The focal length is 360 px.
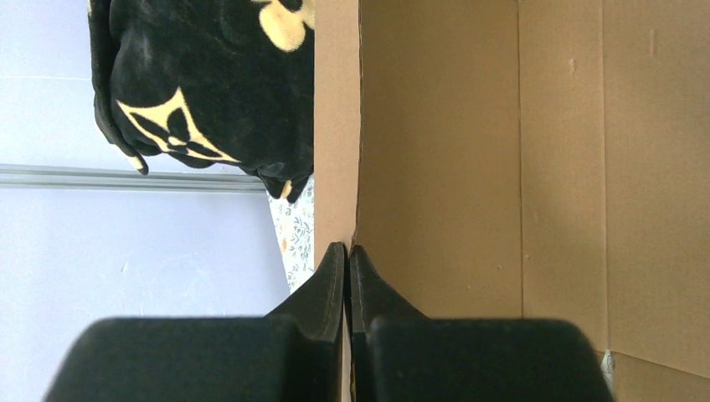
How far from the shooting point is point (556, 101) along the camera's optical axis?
255mm

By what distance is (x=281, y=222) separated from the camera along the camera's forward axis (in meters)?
0.727

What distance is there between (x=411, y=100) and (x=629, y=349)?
20.4cm

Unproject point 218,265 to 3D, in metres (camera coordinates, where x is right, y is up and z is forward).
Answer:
(-0.275, -0.122, 0.715)

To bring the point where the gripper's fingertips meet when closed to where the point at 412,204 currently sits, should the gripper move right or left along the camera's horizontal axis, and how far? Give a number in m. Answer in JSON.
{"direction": "right", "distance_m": 0.038}

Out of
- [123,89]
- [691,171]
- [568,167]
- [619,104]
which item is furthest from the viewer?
[123,89]

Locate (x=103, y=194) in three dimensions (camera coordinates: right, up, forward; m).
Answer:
(-0.493, 0.019, 0.692)

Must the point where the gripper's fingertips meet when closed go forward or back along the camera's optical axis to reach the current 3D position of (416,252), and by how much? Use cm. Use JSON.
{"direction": "forward", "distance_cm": 8.4}

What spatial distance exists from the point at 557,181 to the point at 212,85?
0.364m

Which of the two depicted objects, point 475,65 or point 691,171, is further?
point 475,65

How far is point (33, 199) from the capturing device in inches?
24.85

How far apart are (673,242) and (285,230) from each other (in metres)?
0.602

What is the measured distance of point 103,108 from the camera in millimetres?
464

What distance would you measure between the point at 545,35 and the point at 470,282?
0.619ft

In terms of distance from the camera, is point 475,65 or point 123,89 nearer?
point 475,65

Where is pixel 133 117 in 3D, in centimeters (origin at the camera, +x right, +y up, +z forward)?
(-28.5, 11.1, 45.4)

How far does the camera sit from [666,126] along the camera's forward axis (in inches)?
7.98

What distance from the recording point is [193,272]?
26.97 inches

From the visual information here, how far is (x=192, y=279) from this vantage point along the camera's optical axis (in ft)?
2.216

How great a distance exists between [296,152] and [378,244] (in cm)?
32.5

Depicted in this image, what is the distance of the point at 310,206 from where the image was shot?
0.612 meters

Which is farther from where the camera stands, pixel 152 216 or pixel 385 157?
pixel 152 216

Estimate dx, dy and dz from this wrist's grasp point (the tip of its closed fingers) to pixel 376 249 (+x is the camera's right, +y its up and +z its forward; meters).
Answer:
(0.014, -0.009, 0.068)

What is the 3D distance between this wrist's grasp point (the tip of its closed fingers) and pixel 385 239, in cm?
7.6

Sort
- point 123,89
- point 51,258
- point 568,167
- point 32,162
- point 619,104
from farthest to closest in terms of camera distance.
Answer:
point 32,162 → point 51,258 → point 123,89 → point 568,167 → point 619,104

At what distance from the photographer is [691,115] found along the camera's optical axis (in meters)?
0.194

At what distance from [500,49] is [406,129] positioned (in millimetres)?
110
